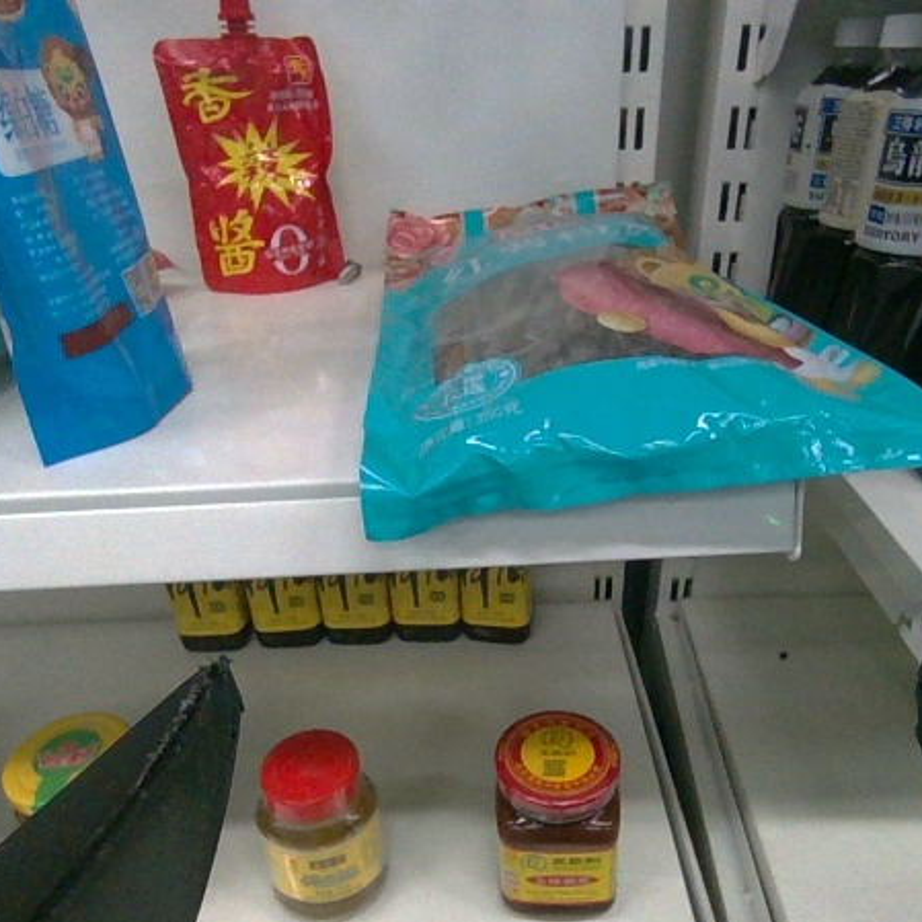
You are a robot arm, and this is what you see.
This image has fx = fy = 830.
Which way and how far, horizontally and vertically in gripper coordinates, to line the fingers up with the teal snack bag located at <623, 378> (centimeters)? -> 3.7 centimeters right, 3.8 centimeters down.
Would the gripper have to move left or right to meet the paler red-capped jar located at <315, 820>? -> Left.
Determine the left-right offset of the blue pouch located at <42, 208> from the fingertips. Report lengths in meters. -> 0.170 meters left.
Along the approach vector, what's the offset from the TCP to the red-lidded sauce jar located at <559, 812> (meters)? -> Around 0.220 meters.
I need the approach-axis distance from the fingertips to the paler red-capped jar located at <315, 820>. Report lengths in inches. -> Around 8.8 inches.
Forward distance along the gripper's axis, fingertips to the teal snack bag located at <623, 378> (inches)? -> Around 7.9 inches.
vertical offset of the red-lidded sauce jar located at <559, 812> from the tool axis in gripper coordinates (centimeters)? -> 29.0 centimeters down.
